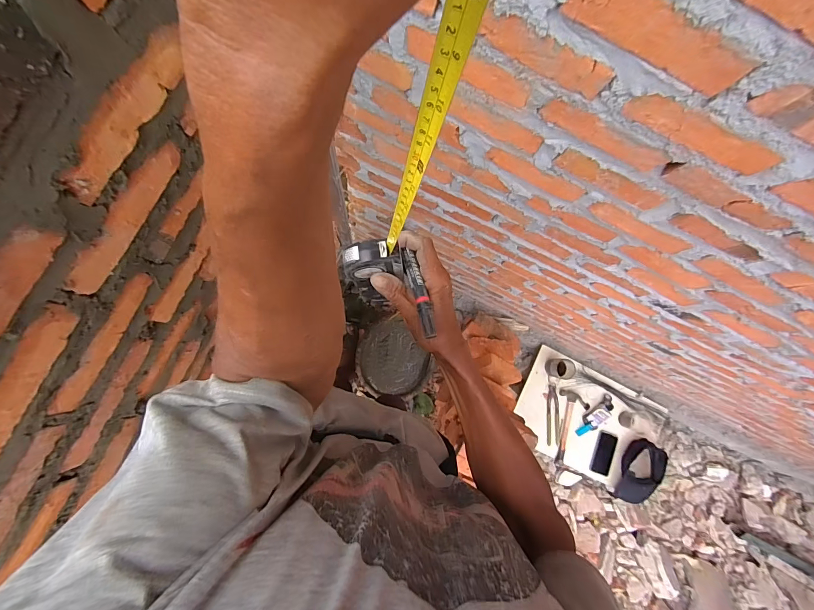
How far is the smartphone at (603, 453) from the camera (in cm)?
135.5
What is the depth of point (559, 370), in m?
1.28
